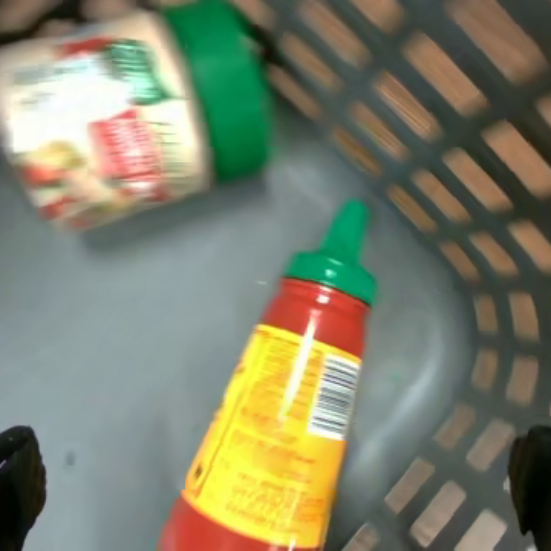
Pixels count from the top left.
Quick one: fingertip distance to the red bottle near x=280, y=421, in cm? No need to be exact. Leave out the unit.
8
